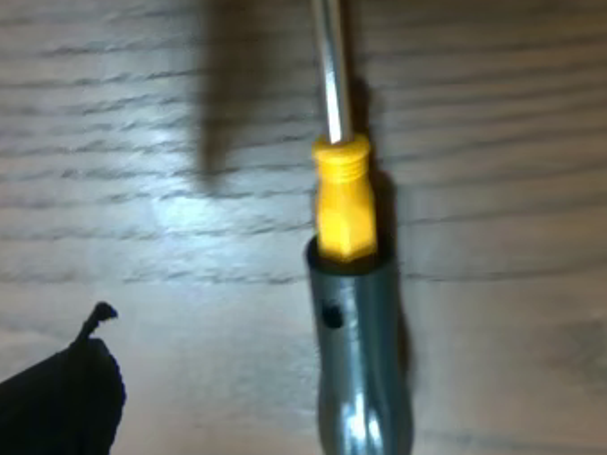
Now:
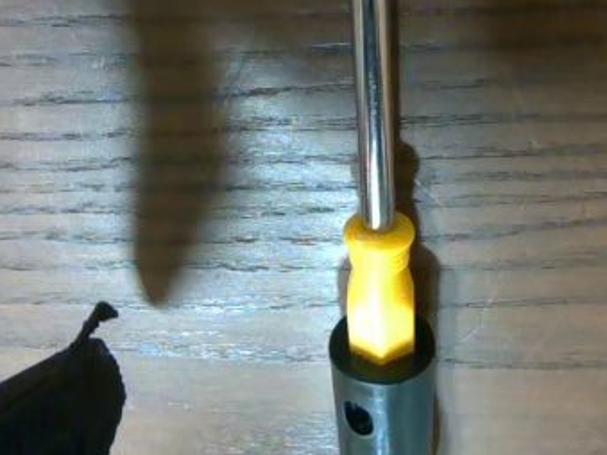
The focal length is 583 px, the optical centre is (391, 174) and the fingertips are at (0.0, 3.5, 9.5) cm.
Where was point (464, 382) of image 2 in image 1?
[426, 296]
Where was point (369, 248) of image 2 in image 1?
[331, 156]
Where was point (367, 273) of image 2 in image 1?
[332, 179]
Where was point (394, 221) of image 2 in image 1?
[352, 136]
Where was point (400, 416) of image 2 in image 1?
[367, 309]
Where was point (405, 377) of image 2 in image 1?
[369, 269]
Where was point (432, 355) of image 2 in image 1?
[394, 265]
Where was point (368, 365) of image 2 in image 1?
[337, 262]
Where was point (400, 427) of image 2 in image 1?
[367, 319]
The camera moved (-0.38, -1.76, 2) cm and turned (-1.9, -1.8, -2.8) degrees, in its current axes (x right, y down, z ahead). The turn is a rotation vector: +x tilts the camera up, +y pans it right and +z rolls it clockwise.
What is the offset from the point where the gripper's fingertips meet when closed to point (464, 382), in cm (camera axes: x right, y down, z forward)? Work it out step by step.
In image 1: (426, 296)
Lens distortion: small
Without the rotation = (426, 296) rotated by (1.9, 1.8, 2.8) degrees = (439, 278)
Parallax in y = 278 - 382 = -104 px
Pixels from centre = 278 - 174 = 104 px
Depth = (focal length * move down - pixels from centre * move ahead) / parallax = (583 * (-1.76) - 104 * 2) / (-104) = (-1026.08 - 208) / (-104) = -1234.08 / (-104) = 11.9 cm
Right of the camera = (x - centre x) * depth / focal length = (464 - 391) * 11.9 / 583 = 1.5 cm
Down from the camera = (y - centre y) * depth / focal length = (382 - 174) * 11.9 / 583 = 4.2 cm
From the fingertips = (right, down, depth) - fingertips = (1.5, 4.2, 11.9) - (0.0, 3.5, 9.5) = (1.5, 0.7, 2.4) cm
Would closing now pinch that exact spot? no
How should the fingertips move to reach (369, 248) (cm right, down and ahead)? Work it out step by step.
In image 1: (331, 156)
Lens distortion: small
Without the rotation = (331, 156) rotated by (1.9, 1.8, 2.8) degrees = (351, 134)
Parallax in y = 134 - 248 = -114 px
Pixels from centre = 134 - 174 = -40 px
Depth = (focal length * move down - pixels from centre * move ahead) / parallax = (583 * (-1.76) - (-40) * 2) / (-114) = (-1026.08 - (-80)) / (-114) = -946.08 / (-114) = 8.3 cm
Right of the camera = (x - centre x) * depth / focal length = (369 - 391) * 8.3 / 583 = -0.3 cm
Down from the camera = (y - centre y) * depth / focal length = (248 - 174) * 8.3 / 583 = 1.1 cm
From the fingertips = (right, down, depth) - fingertips = (-0.3, 1.1, 8.3) - (0.0, 3.5, 9.5) = (-0.3, -2.4, -1.2) cm
Would closing now pinch that exact spot? no
